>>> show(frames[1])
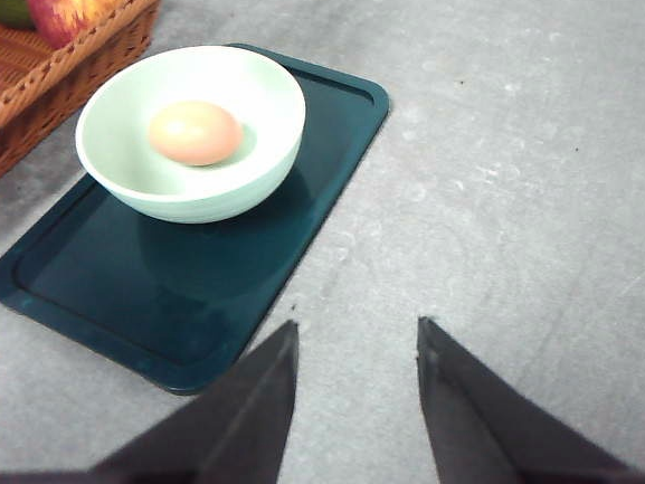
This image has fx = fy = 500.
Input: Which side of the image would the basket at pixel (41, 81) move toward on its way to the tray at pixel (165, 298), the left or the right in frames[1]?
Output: right
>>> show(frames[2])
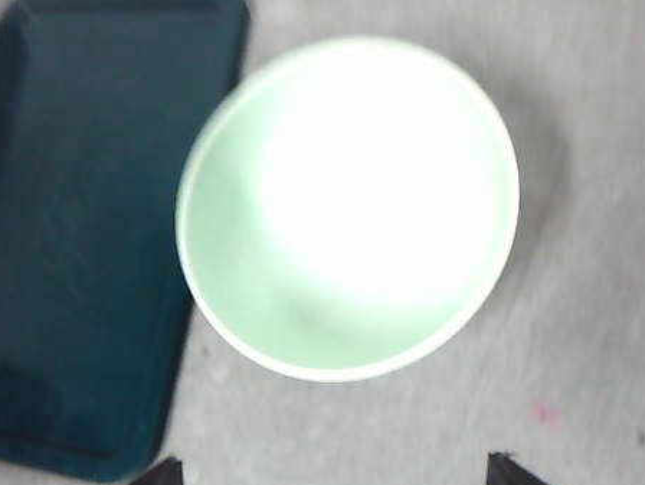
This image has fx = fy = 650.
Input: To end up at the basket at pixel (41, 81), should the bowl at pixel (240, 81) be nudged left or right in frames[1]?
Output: left
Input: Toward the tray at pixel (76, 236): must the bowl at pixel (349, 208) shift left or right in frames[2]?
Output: left
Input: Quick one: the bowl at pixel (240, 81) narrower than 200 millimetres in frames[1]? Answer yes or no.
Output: Yes
